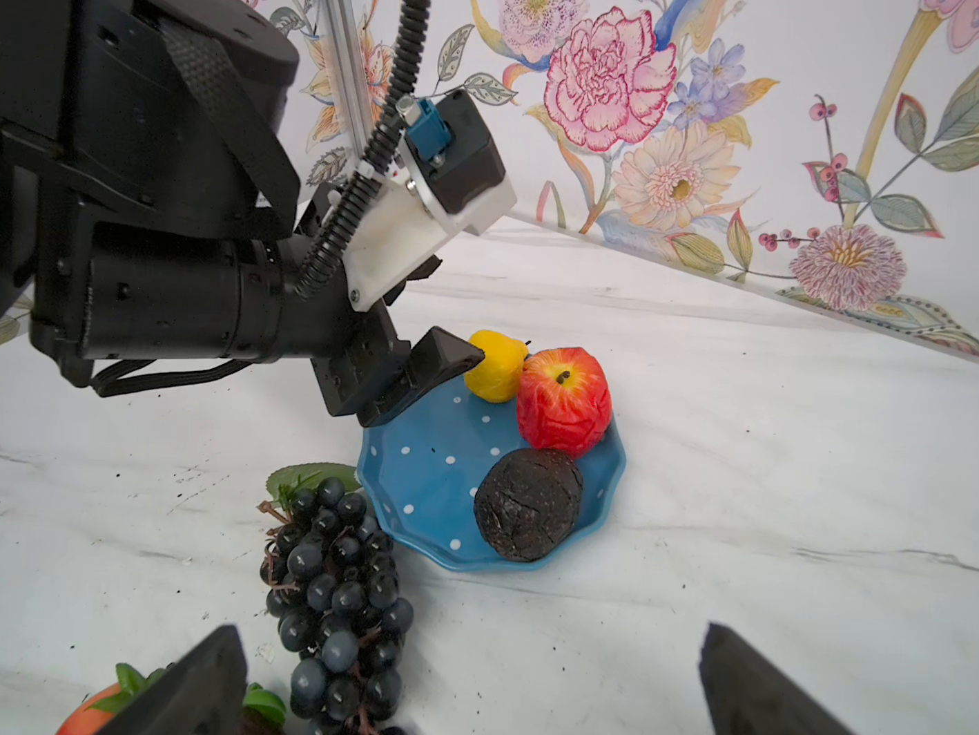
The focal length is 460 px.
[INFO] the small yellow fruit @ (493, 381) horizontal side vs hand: right
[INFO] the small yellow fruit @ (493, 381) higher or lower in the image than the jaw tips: higher
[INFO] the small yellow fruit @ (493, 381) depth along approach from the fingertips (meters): 0.267
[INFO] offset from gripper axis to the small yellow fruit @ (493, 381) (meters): right 0.015; down 0.063
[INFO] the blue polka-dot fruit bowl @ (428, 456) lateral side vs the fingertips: left
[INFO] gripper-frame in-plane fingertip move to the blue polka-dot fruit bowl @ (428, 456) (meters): left 0.036; down 0.112
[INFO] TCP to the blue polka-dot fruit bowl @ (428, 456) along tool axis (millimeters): 242
